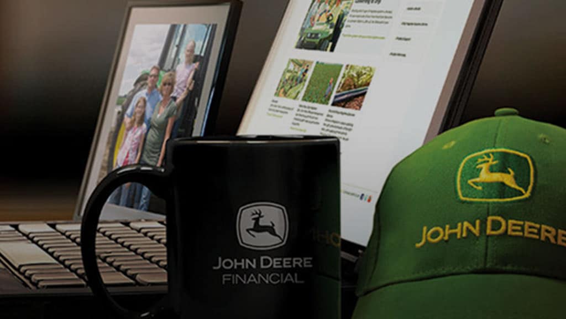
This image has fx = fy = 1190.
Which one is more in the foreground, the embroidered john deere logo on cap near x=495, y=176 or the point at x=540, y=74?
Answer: The embroidered john deere logo on cap near x=495, y=176
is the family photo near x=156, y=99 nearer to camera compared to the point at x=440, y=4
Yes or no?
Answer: No
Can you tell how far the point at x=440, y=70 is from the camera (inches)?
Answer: 30.3 inches
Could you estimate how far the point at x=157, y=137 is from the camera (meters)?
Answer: 1.065 meters
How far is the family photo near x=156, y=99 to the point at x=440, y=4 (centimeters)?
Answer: 36.7 centimeters
